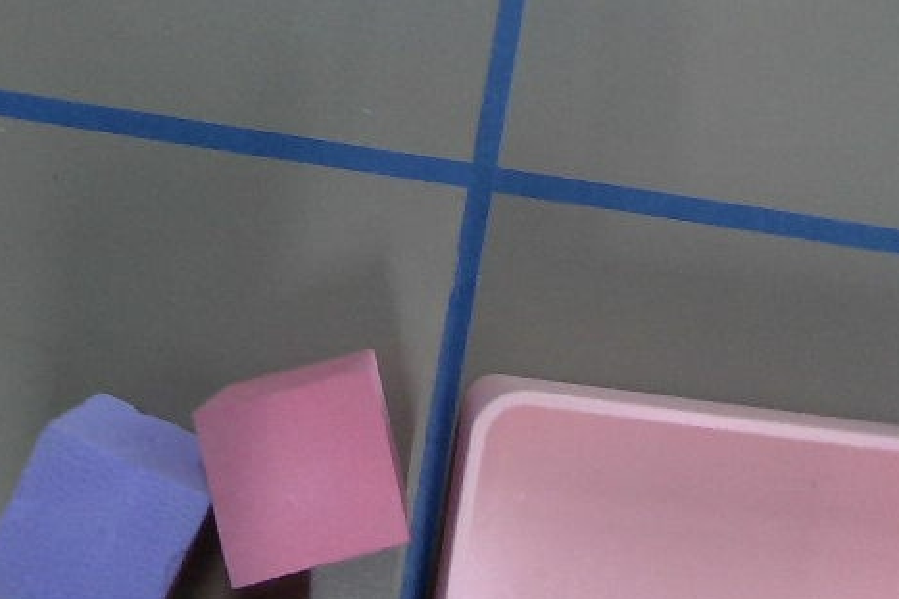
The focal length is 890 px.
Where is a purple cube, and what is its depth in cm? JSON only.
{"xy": [95, 534], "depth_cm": 28.8}
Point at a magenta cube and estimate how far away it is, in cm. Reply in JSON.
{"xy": [294, 442], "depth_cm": 29.1}
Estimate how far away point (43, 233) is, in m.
0.345
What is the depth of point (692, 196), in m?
0.357
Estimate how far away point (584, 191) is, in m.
0.355
